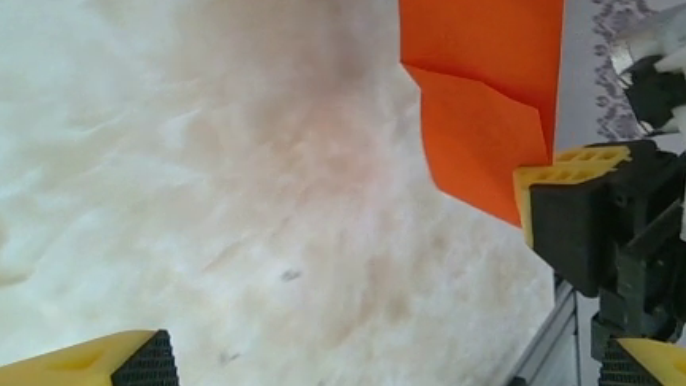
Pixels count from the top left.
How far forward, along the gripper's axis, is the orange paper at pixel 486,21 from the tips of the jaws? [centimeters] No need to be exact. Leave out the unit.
22
